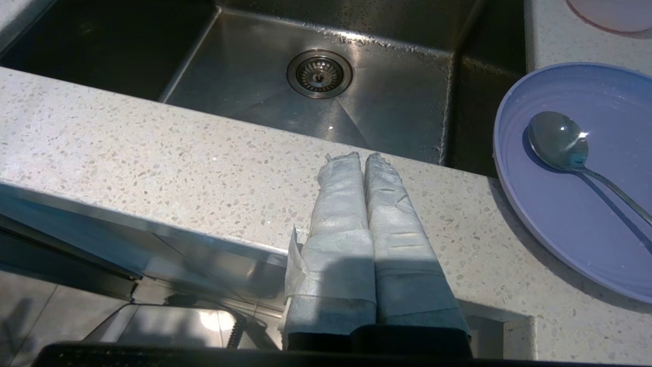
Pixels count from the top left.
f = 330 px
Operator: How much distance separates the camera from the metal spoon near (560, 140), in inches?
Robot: Depth: 10 in.
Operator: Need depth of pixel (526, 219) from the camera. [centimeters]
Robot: Pixel (526, 219) sits about 21 cm away.
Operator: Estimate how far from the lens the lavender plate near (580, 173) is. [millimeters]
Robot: Estimated at 251 mm.
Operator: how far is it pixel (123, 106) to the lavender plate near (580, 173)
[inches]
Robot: The distance is about 15 in.
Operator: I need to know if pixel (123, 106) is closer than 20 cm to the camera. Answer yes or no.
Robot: No.
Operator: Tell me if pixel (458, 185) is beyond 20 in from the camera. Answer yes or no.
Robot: No.
